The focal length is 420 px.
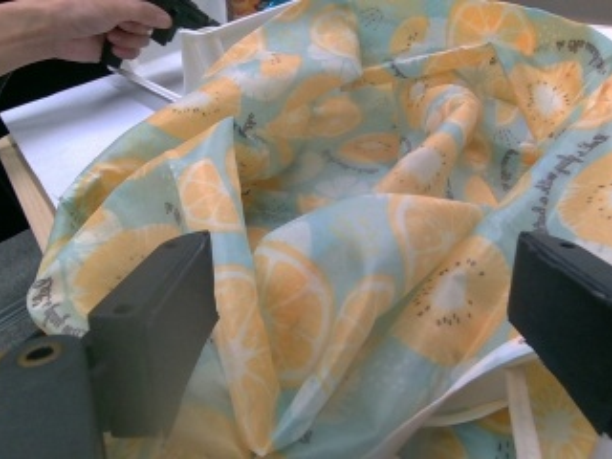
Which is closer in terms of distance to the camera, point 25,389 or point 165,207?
point 25,389

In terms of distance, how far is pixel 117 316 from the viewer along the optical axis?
0.216 ft

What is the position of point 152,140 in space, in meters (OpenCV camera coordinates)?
(-0.066, -0.038, 0.182)

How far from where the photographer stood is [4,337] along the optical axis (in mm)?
1261

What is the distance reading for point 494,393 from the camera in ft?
0.409

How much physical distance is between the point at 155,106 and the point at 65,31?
101 mm

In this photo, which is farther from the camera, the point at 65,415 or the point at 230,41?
the point at 230,41

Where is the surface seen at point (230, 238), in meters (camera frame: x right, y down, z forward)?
(-0.024, 0.003, 0.134)

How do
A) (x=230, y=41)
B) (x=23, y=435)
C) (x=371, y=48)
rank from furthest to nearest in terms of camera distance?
(x=230, y=41)
(x=371, y=48)
(x=23, y=435)

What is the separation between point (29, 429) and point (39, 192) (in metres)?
0.372

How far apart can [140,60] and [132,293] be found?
57.4 centimetres

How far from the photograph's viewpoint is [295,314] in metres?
0.137

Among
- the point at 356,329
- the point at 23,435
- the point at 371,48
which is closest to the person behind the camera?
the point at 23,435

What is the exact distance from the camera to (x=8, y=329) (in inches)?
50.35

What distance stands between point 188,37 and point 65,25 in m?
0.160

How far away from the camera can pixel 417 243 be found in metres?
0.140

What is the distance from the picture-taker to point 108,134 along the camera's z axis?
411 mm

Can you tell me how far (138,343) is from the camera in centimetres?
6.6

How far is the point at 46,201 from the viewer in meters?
0.346

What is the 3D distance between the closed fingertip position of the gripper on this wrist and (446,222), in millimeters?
49

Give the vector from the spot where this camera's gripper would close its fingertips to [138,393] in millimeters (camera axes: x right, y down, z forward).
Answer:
(-41, 20, -43)

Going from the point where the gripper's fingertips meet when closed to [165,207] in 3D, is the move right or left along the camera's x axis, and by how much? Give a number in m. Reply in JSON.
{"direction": "left", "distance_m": 0.068}

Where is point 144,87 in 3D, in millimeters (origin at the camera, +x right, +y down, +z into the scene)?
(-172, -152, 450)

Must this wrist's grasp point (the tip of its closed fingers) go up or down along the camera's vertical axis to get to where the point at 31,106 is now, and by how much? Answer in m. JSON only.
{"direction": "up", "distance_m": 0.159}

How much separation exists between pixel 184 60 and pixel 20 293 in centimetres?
130.9

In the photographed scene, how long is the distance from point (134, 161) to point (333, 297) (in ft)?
0.343

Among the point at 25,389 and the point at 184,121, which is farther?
the point at 184,121
